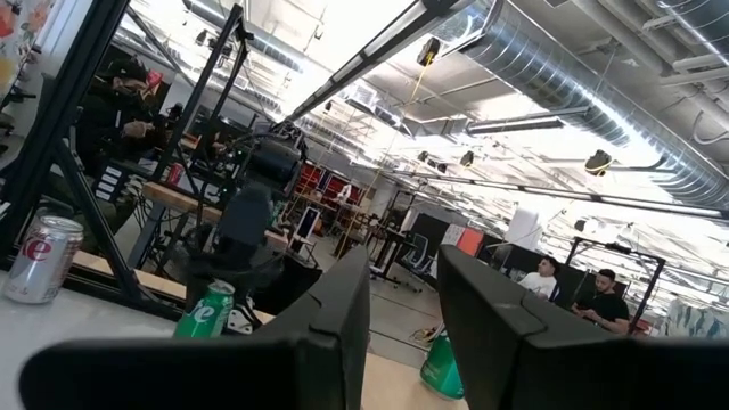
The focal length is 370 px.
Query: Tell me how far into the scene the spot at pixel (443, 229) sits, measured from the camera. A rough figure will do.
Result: Depth: 531 cm.
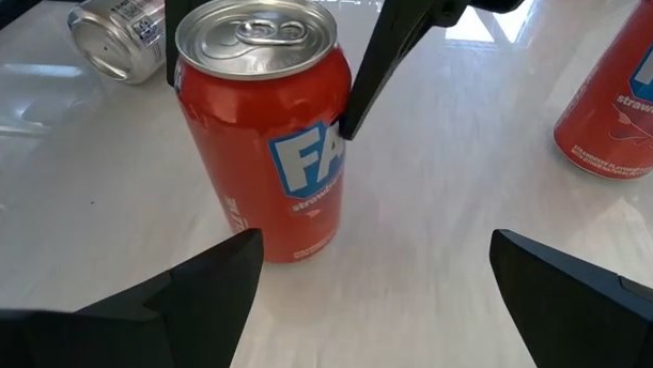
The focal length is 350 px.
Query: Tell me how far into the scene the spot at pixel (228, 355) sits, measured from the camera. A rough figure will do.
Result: Depth: 9 cm.
